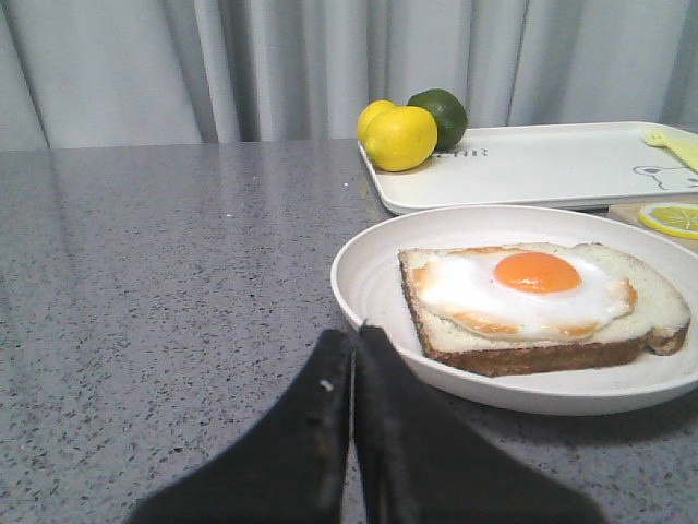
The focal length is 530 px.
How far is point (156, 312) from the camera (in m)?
0.31
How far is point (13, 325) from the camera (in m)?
0.30
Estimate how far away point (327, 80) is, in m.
0.70
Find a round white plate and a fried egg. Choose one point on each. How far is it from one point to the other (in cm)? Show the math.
Round white plate: pixel (364, 277), depth ≈ 31.5 cm
Fried egg: pixel (497, 292), depth ≈ 26.4 cm
Difference in the image plane ≈ 6.4 cm
Depth difference = 31.5 - 26.4 = 5.1 cm
Distance = √(difference in the image plane² + depth difference²) = √(6.4² + 5.1²) = 8.2 cm
